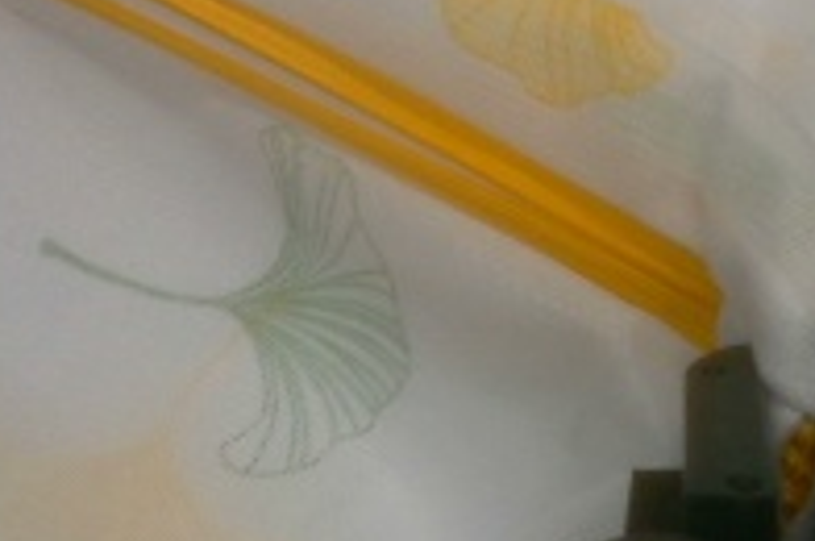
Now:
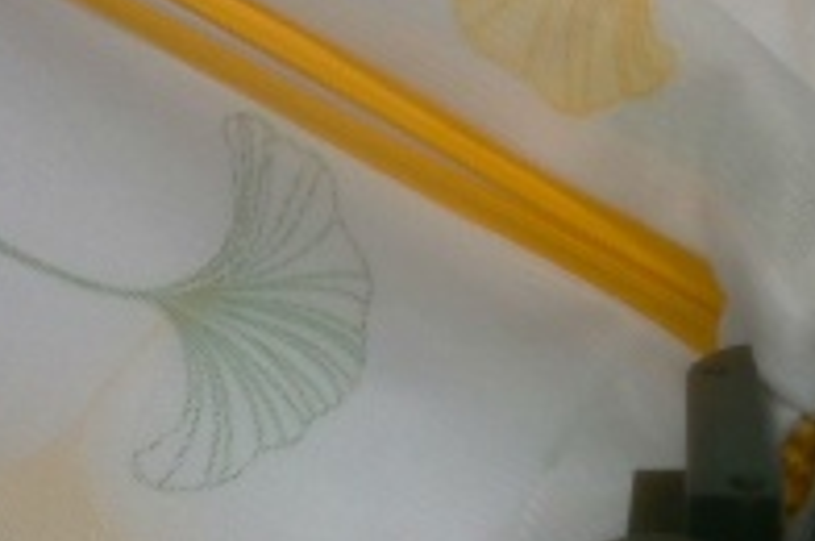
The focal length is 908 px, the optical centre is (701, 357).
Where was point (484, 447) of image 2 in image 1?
[552, 536]
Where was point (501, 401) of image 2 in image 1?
[569, 491]
